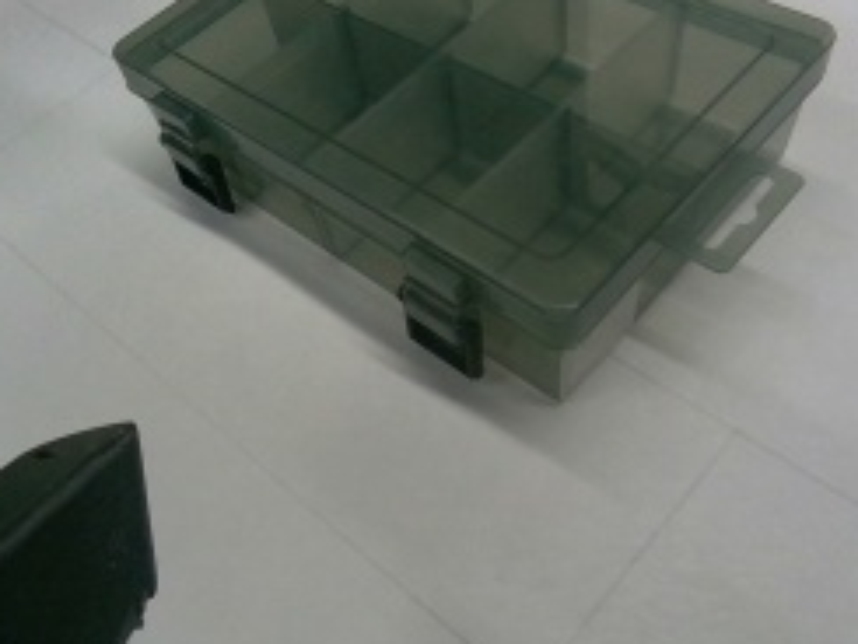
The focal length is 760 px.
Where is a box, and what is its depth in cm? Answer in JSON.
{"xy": [530, 162], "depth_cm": 22.5}
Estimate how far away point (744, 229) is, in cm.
20.4
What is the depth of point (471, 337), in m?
0.212
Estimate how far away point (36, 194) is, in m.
0.301
